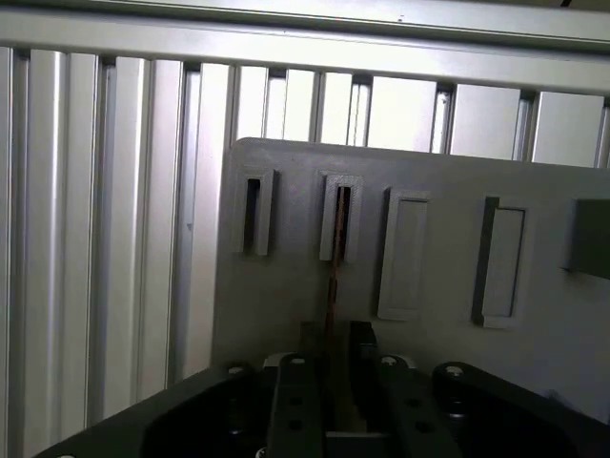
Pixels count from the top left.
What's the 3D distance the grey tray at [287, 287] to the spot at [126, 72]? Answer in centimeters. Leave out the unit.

12.5

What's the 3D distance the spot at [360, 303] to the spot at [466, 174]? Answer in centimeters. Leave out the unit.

7.5

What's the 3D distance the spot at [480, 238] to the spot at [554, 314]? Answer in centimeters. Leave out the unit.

5.2

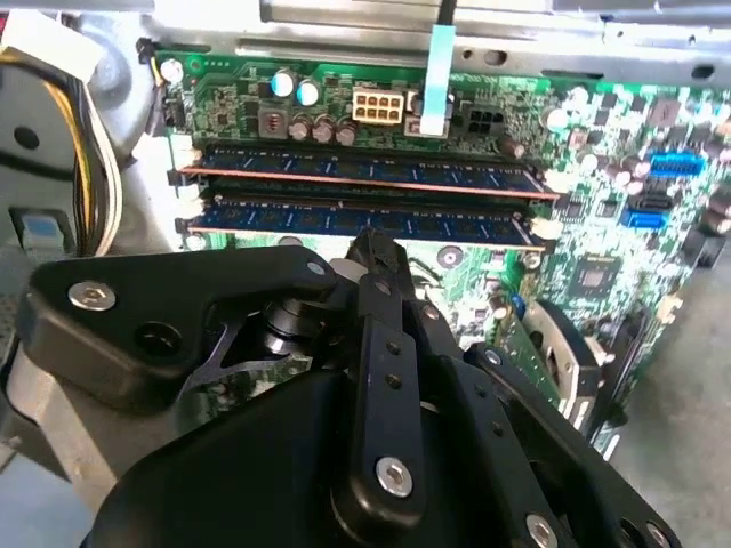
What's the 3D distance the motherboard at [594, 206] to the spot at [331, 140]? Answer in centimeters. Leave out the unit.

12.0

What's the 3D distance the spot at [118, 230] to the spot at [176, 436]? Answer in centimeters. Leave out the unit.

18.1

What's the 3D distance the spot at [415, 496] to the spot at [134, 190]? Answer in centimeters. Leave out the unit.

19.5

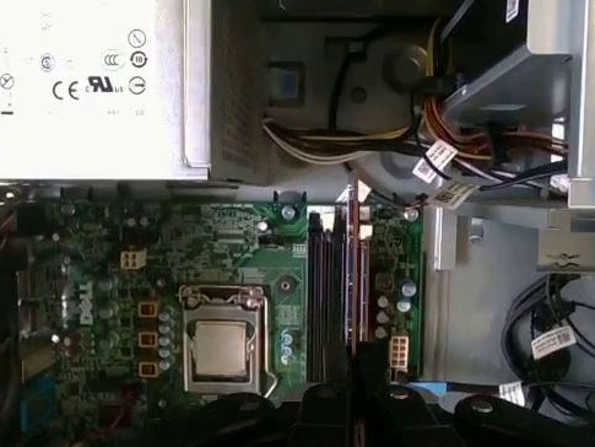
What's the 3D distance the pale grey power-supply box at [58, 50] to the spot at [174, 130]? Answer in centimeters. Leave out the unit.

4.2

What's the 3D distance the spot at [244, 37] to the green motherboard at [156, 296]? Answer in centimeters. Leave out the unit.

16.4

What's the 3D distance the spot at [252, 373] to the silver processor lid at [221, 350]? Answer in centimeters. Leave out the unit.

2.3

